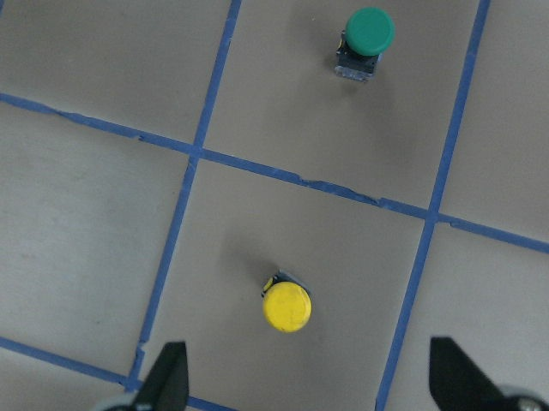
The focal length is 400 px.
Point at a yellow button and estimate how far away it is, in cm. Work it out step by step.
Location: (286, 303)
Edges: (287, 282), (287, 331)
Size in pixels = 331 - 282 = 49 px
True size ≈ 3.9 cm
Depth = focal length · true size / size in pixels = 400 · 3.9 / 49 = 31.8 cm
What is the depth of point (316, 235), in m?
0.39
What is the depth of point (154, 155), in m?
0.40
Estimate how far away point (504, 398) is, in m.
0.11
